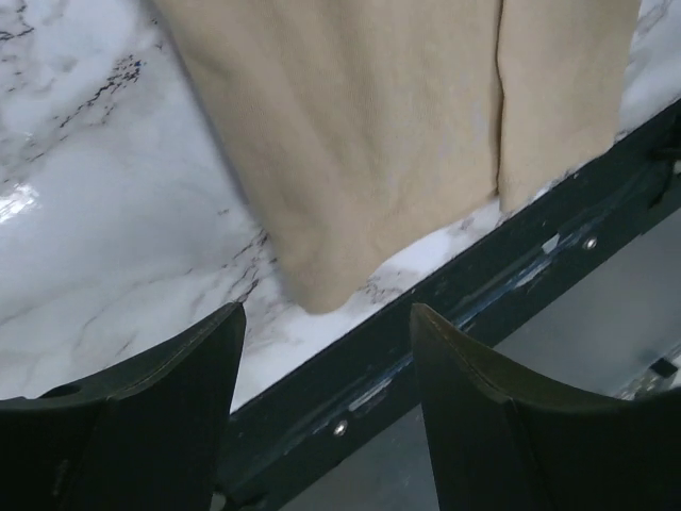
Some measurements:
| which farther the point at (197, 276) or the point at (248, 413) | The point at (248, 413) |
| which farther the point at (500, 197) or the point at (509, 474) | The point at (500, 197) |
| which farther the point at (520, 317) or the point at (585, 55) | The point at (520, 317) |
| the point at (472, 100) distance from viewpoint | 20.0cm |
